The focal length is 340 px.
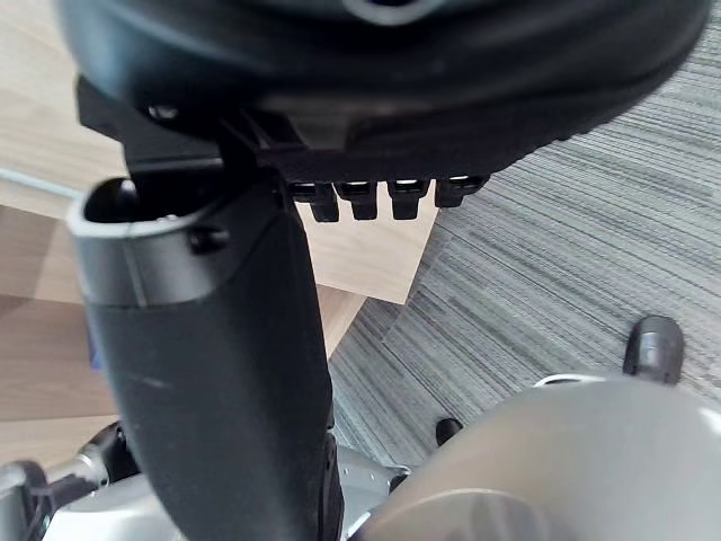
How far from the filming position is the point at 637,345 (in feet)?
1.790

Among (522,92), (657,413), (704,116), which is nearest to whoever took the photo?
(522,92)

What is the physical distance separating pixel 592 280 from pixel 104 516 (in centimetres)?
70.4

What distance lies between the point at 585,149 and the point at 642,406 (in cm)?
71.6

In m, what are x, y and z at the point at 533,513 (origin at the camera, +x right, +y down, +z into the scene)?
(0.034, 0.049, 0.070)

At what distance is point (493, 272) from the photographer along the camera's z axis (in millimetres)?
726

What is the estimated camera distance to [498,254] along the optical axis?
0.729 m

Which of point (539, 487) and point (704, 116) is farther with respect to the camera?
point (704, 116)

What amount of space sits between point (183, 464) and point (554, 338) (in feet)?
2.274

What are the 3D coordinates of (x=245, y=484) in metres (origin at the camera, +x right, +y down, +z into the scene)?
(-0.021, 0.036, 0.059)

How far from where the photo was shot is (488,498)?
0.245ft

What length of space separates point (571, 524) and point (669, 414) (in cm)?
6.1

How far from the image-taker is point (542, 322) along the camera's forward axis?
649 millimetres

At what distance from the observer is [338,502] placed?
8.4cm

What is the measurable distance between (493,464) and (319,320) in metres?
0.054

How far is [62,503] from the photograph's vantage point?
0.201 meters

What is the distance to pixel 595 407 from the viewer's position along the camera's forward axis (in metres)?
0.094

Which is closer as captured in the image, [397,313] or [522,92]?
[522,92]

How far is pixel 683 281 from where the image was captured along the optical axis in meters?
0.533

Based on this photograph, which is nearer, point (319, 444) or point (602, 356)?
point (319, 444)

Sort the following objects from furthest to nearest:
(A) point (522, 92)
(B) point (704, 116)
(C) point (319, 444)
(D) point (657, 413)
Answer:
(B) point (704, 116) > (D) point (657, 413) > (C) point (319, 444) > (A) point (522, 92)

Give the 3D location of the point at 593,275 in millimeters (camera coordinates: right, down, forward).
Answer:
(404, 3, 611)

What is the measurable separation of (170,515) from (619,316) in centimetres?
69.3
